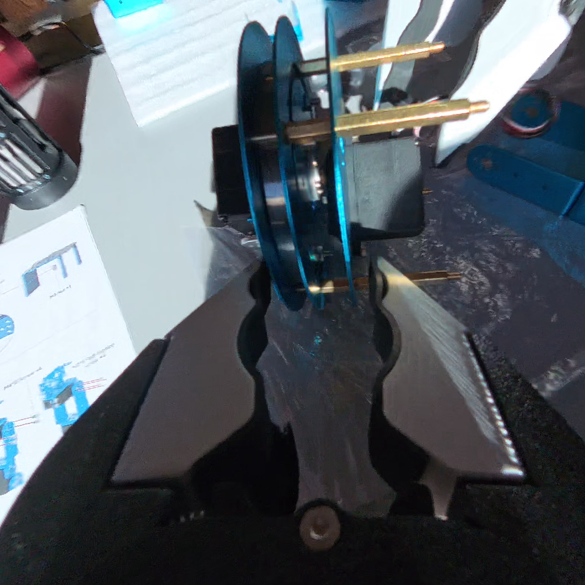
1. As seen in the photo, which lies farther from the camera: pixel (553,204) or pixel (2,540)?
Pixel (553,204)
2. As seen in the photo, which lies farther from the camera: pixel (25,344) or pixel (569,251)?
Pixel (25,344)
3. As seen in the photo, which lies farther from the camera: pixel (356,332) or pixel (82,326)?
Pixel (82,326)
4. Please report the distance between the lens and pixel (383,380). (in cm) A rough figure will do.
8 cm
